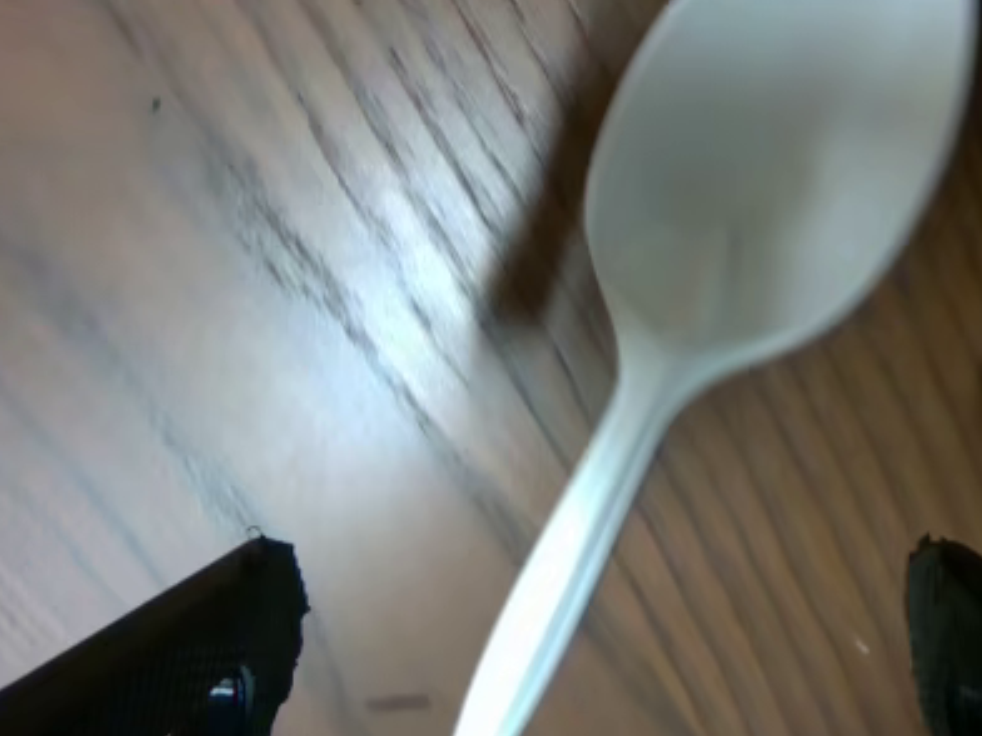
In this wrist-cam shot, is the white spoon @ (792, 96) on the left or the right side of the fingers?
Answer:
right
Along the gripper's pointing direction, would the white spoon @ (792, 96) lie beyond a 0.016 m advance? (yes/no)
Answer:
yes
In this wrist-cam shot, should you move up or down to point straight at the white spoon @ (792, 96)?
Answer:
up
